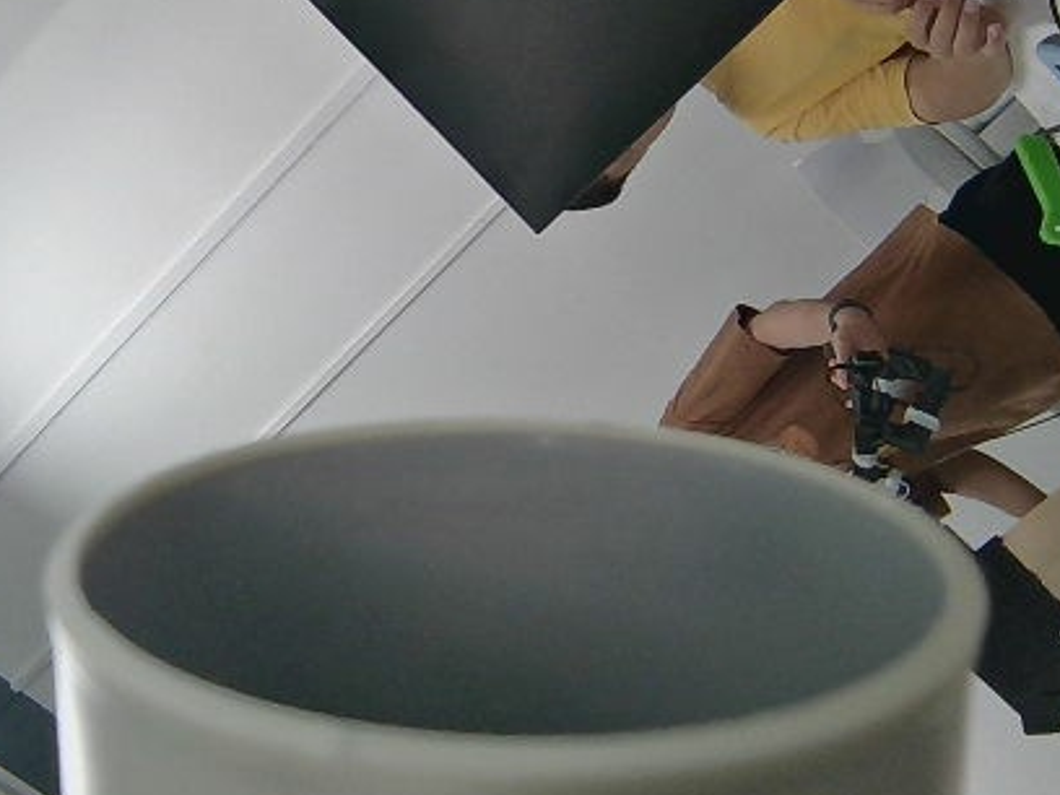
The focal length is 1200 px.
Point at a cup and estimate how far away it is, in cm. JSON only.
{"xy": [401, 661], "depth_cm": 14.8}
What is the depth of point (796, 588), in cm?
13.6
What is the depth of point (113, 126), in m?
2.70
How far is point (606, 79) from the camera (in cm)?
79.4
